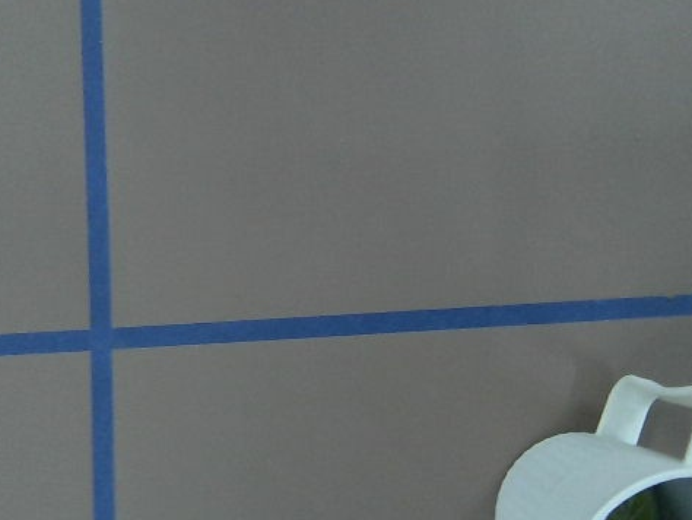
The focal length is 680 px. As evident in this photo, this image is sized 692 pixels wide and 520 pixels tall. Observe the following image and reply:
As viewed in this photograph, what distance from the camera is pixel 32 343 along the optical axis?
0.310 metres

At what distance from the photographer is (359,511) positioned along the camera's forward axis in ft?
1.019

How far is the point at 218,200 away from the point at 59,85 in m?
0.094

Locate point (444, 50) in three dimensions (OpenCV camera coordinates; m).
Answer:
(0.047, -0.100, 0.330)

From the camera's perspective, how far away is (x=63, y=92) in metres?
0.320

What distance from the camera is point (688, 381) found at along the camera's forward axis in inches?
12.71

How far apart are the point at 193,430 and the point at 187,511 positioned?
0.037m

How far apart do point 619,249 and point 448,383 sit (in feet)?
0.337

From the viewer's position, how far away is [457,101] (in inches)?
12.94

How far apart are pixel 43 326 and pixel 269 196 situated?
12.2 cm

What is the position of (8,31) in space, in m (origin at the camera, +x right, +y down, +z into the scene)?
(-0.162, -0.110, 0.321)

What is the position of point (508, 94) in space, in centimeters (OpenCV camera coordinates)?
(7.7, -7.9, 33.0)

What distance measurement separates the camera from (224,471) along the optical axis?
1.015 ft

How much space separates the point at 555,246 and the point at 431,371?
0.274ft

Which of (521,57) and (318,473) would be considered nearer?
(318,473)

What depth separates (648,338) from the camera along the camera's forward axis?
323 mm

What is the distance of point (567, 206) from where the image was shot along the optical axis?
1.072 ft

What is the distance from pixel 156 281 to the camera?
0.315 metres

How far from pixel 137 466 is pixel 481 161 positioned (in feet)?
0.705
